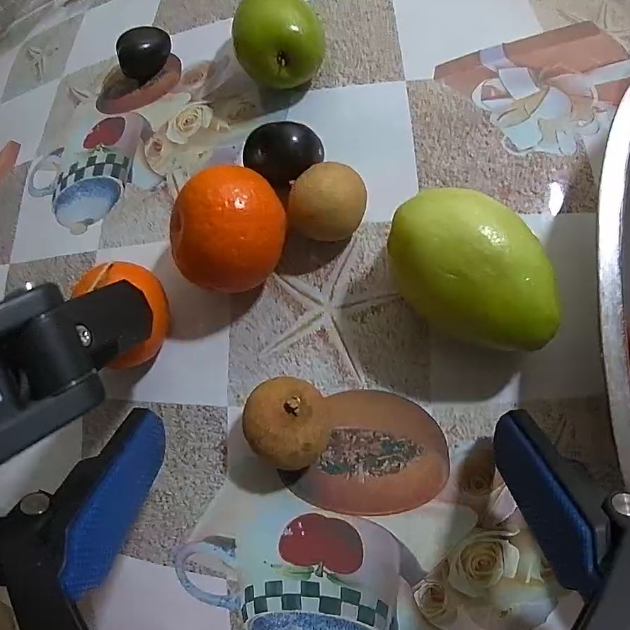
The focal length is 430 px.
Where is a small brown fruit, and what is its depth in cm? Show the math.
Pixel: (285, 423)
Opposite edges: (249, 394), (324, 448)
Size in the image = √((324 - 249)² + (448 - 394)²) = 92 px
Real size ≈ 2.6 cm
Depth = focal length · real size / size in the image = 430 · 2.6 / 92 = 12.2 cm
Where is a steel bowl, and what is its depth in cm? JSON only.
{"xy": [624, 231], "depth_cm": 9.9}
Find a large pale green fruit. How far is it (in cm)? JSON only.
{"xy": [469, 268], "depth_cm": 10.1}
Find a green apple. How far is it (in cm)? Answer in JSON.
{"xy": [277, 38], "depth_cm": 13.8}
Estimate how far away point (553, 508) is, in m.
0.07
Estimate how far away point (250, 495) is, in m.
0.13
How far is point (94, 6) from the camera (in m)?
0.22
